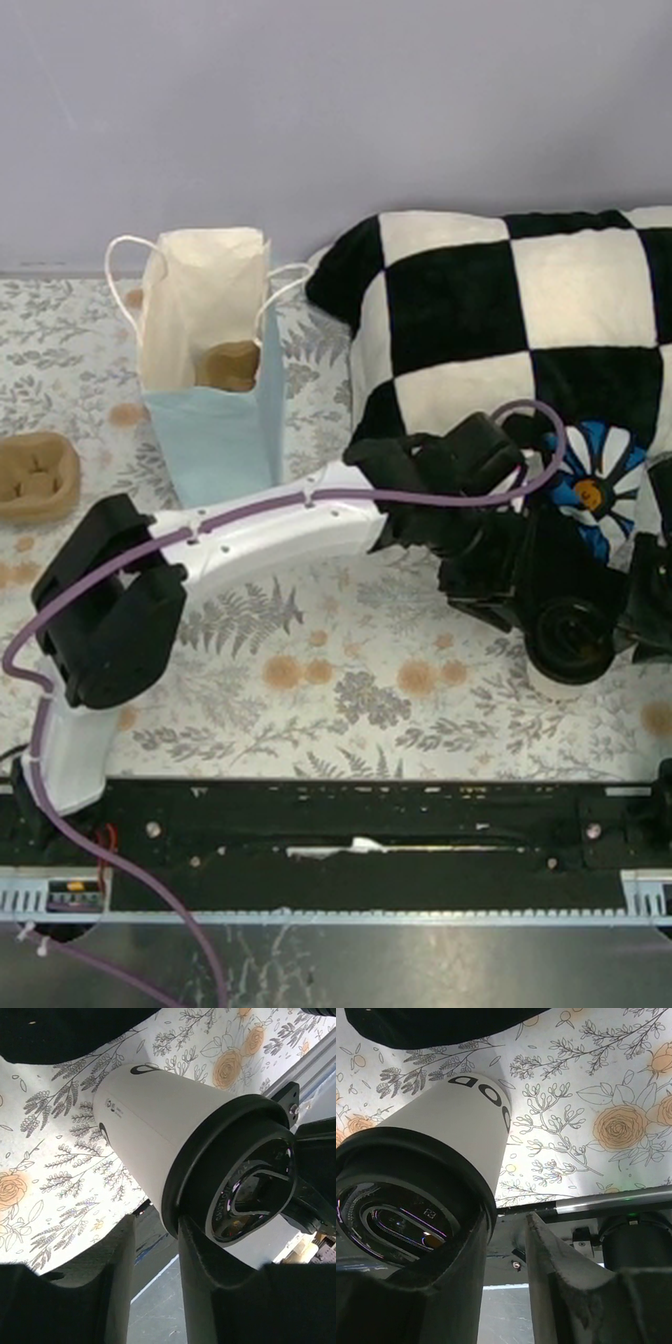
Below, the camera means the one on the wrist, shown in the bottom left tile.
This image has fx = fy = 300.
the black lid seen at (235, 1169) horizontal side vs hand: right
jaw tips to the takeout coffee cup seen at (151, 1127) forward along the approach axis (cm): 4
